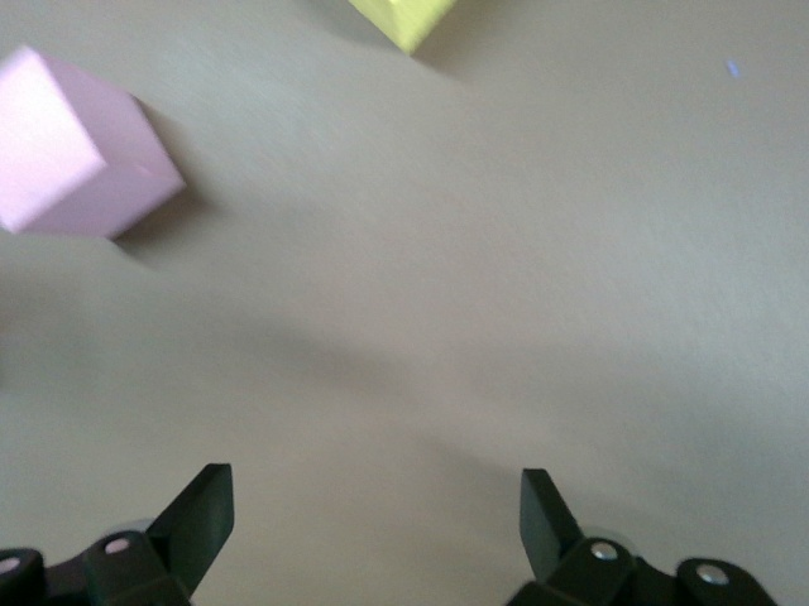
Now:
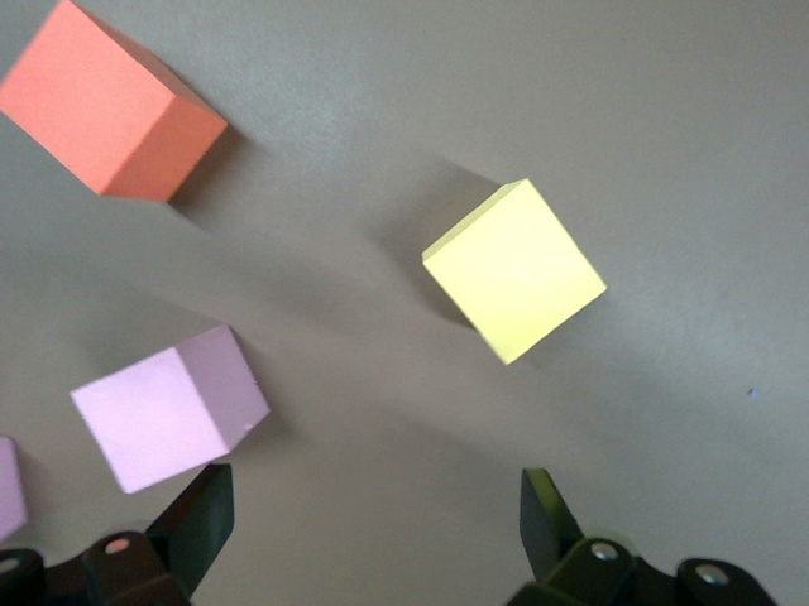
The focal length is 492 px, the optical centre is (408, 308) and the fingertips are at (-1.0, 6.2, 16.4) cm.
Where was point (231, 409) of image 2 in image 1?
[117, 137]
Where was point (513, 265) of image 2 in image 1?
out of view
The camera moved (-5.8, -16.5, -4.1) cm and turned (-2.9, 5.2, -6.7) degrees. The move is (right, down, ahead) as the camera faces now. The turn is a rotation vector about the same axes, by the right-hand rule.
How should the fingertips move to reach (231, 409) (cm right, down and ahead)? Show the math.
Match in image 1: (117, 137)
Lens distortion: small
Without the rotation = (117, 137) rotated by (2.9, -5.2, 6.7) degrees = (72, 59)
Parallax in y = 59 - 409 = -350 px
Pixels from centre = 59 - 308 = -249 px
Depth = (focal length × move down - pixels from centre × move ahead) / parallax = (492 × (-16.5) - (-249) × (-4.1)) / (-350) = (-8118 - 1020.9) / (-350) = -9138.9 / (-350) = 26.1 cm
Right of the camera = (x - centre x) × depth / focal length = (231 - 408) × 26.1 / 492 = -9.4 cm
Down from the camera = (y - centre y) × depth / focal length = (409 - 308) × 26.1 / 492 = 5.4 cm
From the fingertips = (right, down, depth) - fingertips = (-9.4, 5.4, 26.1) - (-1.0, 6.2, 16.4) = (-8.4, -0.8, 9.7) cm
Would the fingertips close on that exact spot? no
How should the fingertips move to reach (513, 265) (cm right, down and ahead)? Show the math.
Match in image 1: out of view, so can't triangulate
Depth ≈ 22.4 cm
Right of the camera = (x - centre x) × depth / focal length = (513 - 408) × 22.4 / 492 = 4.8 cm
Down from the camera = (y - centre y) × depth / focal length = (265 - 308) × 22.4 / 492 = -2.0 cm
From the fingertips = (right, down, depth) - fingertips = (4.8, -2.0, 22.4) - (-1.0, 6.2, 16.4) = (5.8, -8.2, 6.0) cm
Would the fingertips close on that exact spot? no
